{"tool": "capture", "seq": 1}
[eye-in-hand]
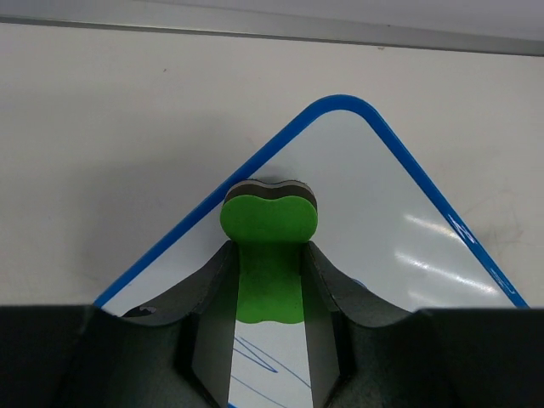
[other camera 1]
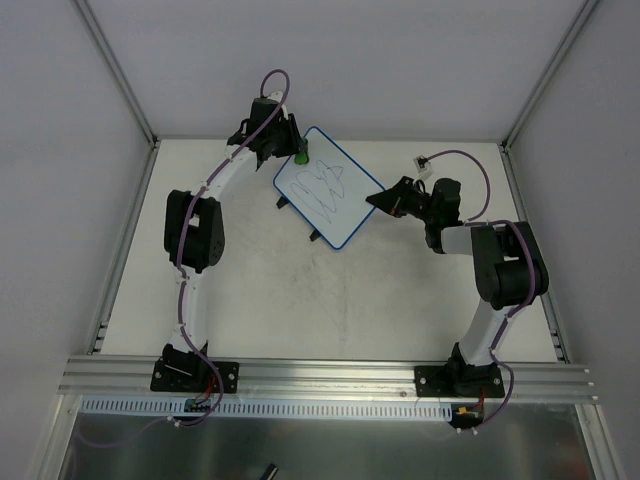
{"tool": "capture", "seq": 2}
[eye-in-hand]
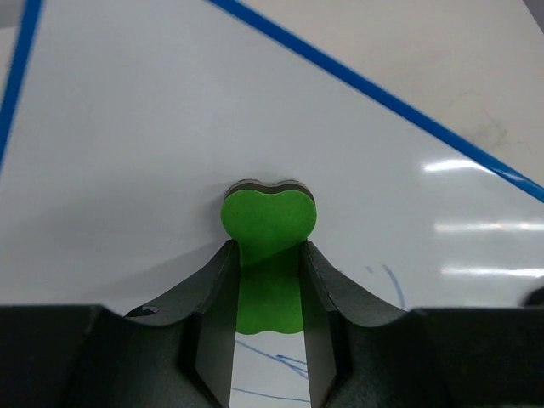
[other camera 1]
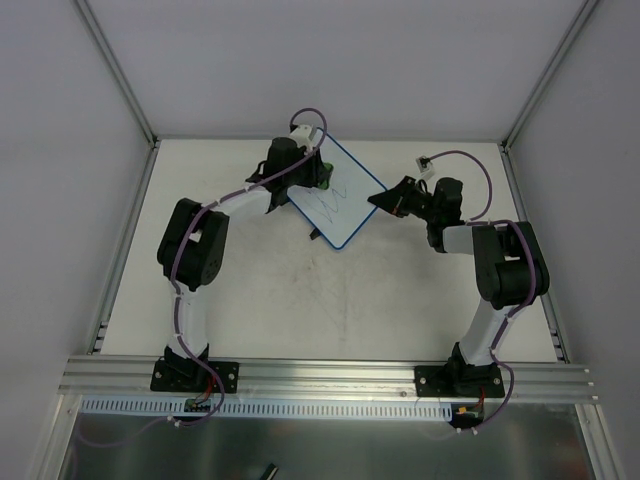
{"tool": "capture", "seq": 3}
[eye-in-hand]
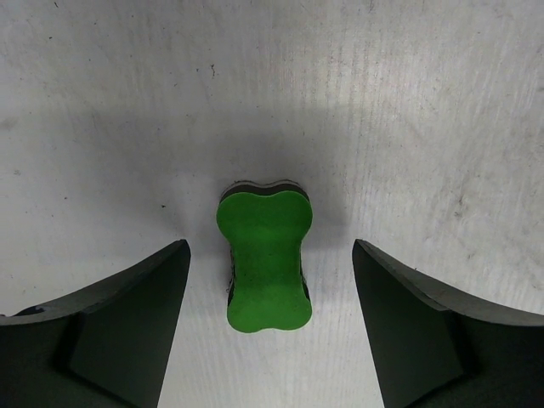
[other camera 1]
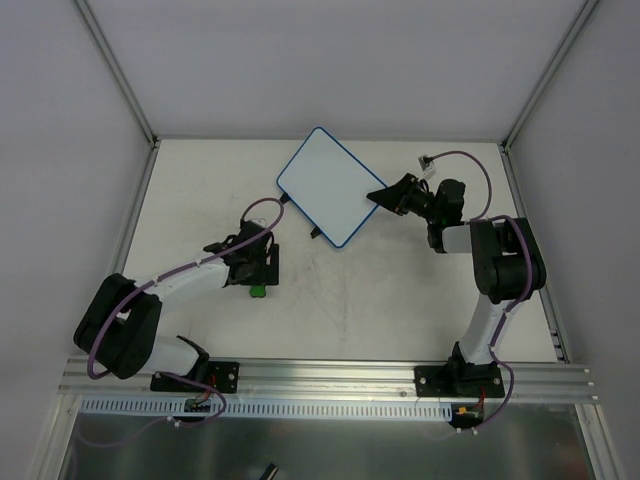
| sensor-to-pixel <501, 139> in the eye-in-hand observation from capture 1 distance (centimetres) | 44.5 |
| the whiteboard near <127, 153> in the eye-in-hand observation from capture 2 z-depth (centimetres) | 14.1 |
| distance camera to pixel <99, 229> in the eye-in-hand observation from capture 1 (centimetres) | 23.7 |
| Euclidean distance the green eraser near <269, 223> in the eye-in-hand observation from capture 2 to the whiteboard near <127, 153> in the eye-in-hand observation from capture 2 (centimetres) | 6.7 |
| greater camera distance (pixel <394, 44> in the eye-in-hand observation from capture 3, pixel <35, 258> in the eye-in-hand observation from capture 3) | pixel <35, 258> in the eye-in-hand observation from capture 3 |
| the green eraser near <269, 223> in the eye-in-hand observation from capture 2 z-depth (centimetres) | 13.6 |
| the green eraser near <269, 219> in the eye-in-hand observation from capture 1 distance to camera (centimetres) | 13.4 |
